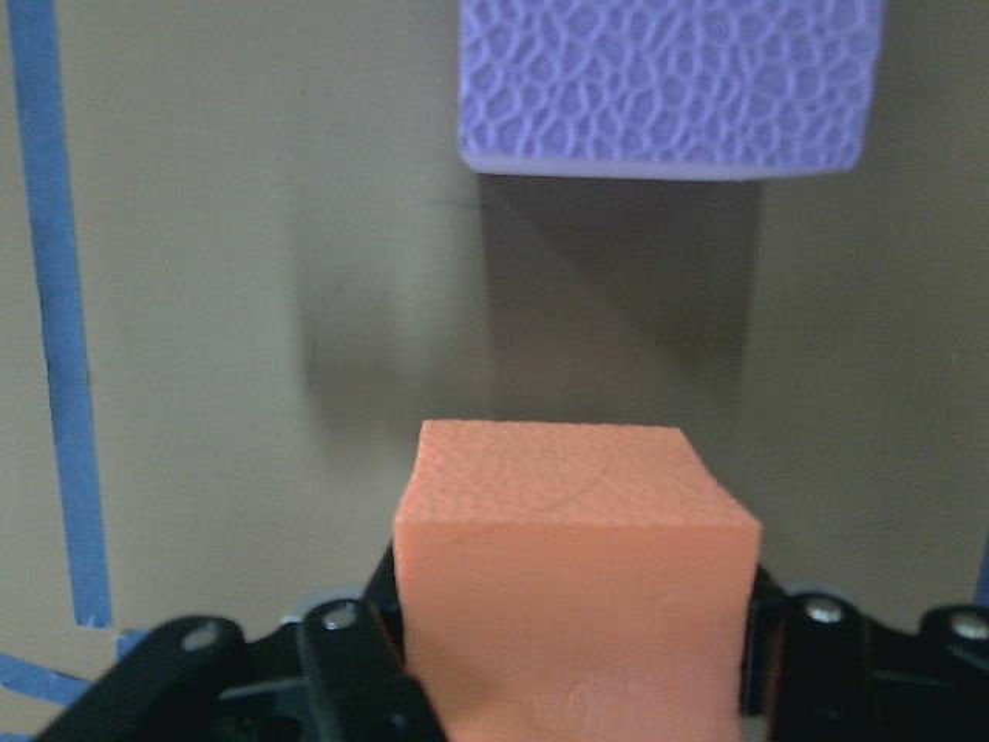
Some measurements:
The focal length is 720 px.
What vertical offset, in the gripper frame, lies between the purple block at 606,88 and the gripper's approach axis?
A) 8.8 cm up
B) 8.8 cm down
A)
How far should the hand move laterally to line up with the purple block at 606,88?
0.3 cm right
